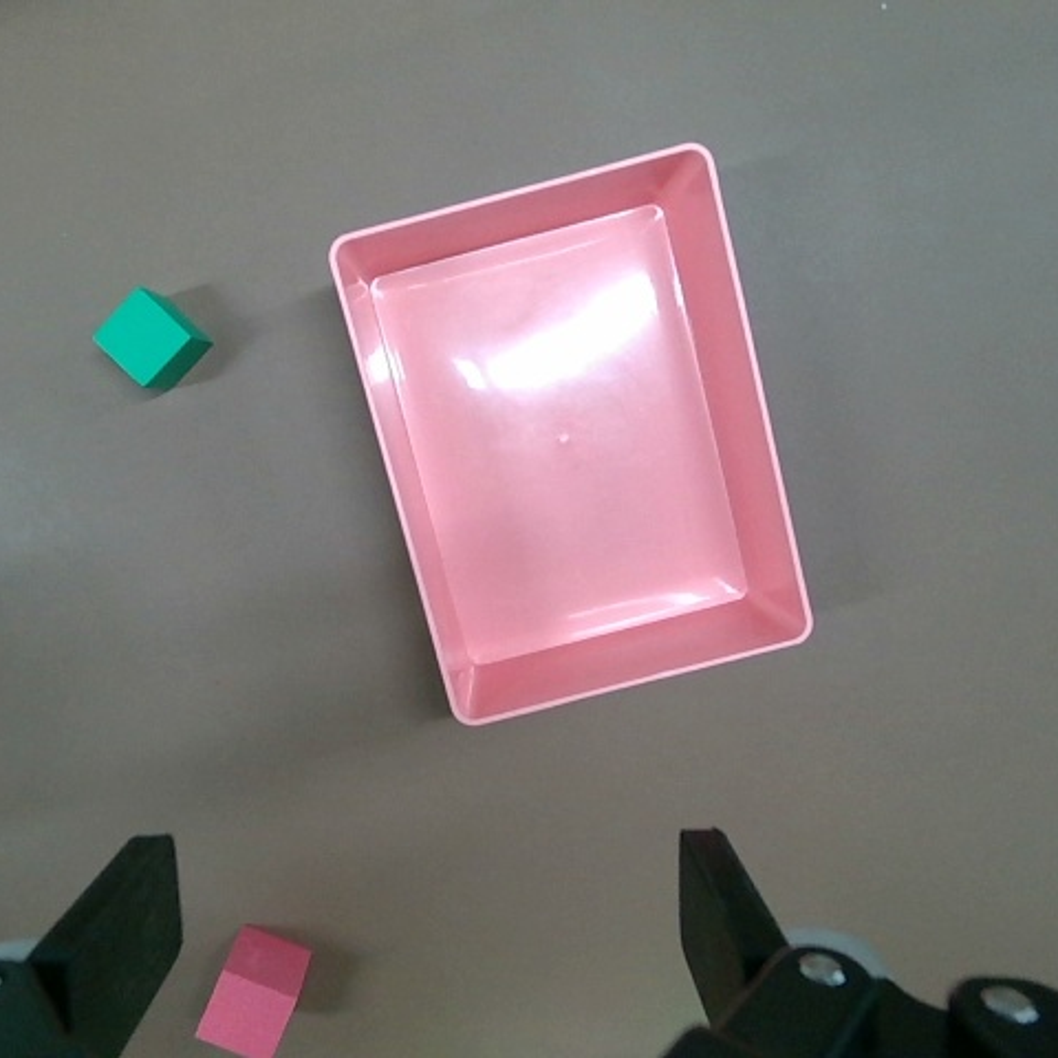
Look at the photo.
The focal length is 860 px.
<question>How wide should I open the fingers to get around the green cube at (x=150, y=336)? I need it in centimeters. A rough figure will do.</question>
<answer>Best guess: 6 centimeters.</answer>
